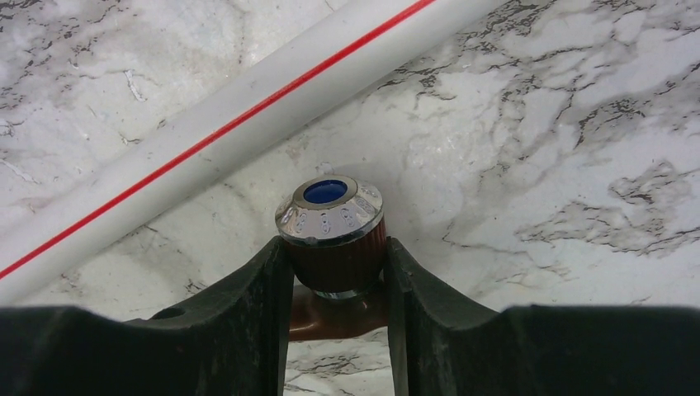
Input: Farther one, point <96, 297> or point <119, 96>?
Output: point <96, 297>
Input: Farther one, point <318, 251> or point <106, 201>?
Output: point <106, 201>
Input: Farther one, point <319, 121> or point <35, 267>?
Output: point <35, 267>
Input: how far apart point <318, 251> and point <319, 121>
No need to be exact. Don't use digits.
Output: two inches
